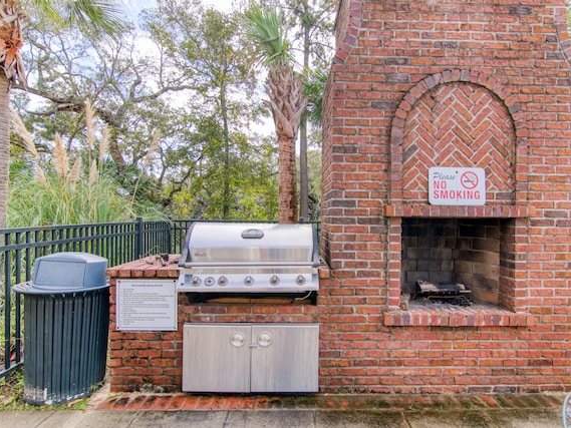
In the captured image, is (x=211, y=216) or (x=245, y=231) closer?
(x=245, y=231)

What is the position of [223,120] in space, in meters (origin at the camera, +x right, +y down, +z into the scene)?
(-1.87, -2.82, 10.51)

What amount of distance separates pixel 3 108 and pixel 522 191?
6.65 m

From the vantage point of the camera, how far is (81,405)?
2.89m

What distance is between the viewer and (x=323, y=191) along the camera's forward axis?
370 cm

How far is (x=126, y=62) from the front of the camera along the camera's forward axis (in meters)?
12.1

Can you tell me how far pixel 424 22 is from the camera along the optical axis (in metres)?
3.09

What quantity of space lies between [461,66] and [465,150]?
30.6 inches

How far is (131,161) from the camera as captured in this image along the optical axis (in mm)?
10816

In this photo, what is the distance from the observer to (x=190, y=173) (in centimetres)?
1059

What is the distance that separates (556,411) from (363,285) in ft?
6.01

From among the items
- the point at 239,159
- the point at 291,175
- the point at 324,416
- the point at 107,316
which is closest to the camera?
the point at 324,416

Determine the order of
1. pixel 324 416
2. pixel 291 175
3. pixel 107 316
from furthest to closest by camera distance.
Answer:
1. pixel 291 175
2. pixel 107 316
3. pixel 324 416

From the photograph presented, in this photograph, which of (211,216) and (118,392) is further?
(211,216)

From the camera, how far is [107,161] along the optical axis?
9297 mm

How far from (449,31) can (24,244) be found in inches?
167

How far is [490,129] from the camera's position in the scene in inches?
121

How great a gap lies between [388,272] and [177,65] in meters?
10.5

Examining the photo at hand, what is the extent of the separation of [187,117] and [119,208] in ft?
17.0

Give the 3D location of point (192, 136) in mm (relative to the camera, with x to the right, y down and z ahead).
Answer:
(-2762, -2296, 10354)

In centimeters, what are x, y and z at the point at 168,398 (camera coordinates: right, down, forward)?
(-100, 159, 300)

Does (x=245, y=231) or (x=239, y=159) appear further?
(x=239, y=159)

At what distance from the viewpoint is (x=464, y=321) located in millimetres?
2972
